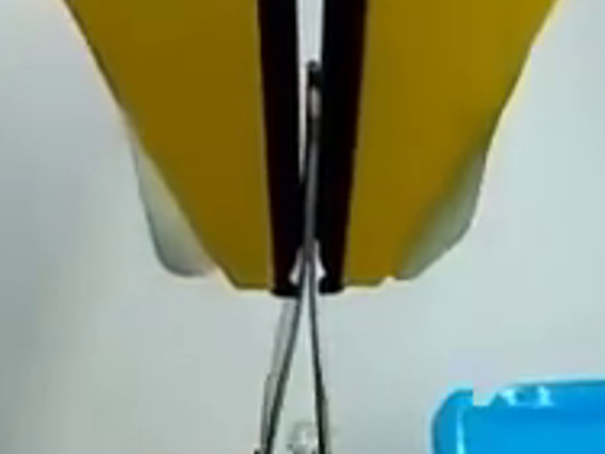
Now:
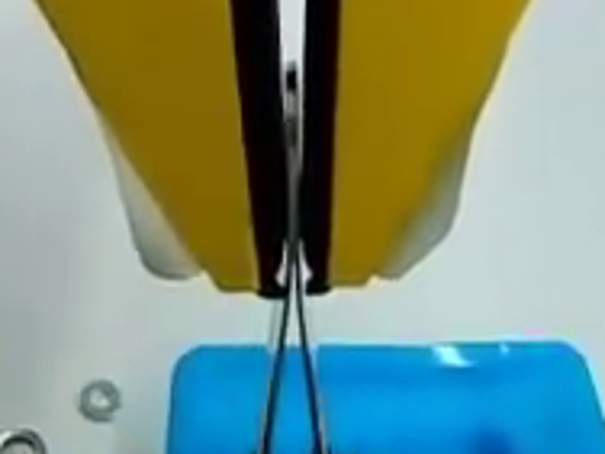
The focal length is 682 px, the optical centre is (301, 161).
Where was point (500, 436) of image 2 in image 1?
out of view
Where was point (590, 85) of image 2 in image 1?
out of view
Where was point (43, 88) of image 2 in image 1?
hidden
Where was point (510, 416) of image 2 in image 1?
out of view
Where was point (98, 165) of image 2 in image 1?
hidden
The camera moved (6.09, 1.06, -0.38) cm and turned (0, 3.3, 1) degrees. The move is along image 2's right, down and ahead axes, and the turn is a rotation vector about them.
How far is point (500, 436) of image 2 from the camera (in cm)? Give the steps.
Same point in image 1: out of view, so can't triangulate
Depth by eye ≈ 21.1 cm
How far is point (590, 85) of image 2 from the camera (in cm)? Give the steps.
Same point in image 1: out of view, so can't triangulate
Depth by eye ≈ 39.6 cm
